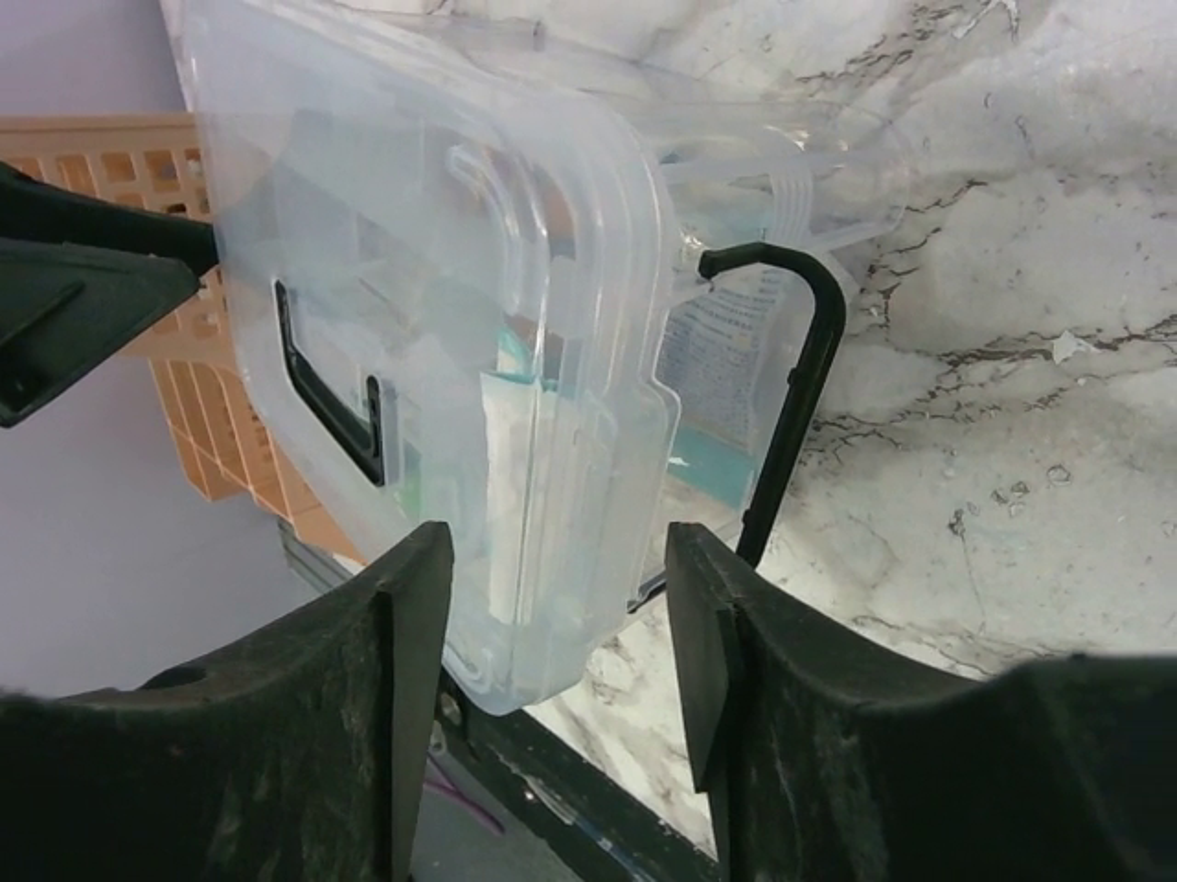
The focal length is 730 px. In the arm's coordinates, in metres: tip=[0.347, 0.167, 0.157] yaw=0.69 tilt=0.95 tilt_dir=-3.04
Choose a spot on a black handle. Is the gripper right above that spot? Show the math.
Black handle: at (357, 436)
Where the gripper would land: (661, 488)
Gap right in the image ≈ -0.111 m
Gap up in the image ≈ -0.016 m, after correcting for the viewing angle (in raw pixels, the point is above the landing spot)
Image right, in the arm's axes = (cos(yaw), sin(yaw)) = (cos(0.69), sin(0.69)) = (0.771, 0.637)
Image up, in the arm's axes = (-sin(yaw), cos(yaw)) = (-0.637, 0.771)
Move = gap right · image right + gap up · image up = -0.111 · (0.771, 0.637) + (-0.016) · (-0.637, 0.771) = (-0.075, -0.083) m
Goal = tip + move = (0.347, 0.167) + (-0.075, -0.083) = (0.272, 0.084) m
Distance to move = √((-0.075)² + (-0.083)²) = 0.112 m
Lined up (within 0.02 m)? 0.112 ≥ 0.02, so no
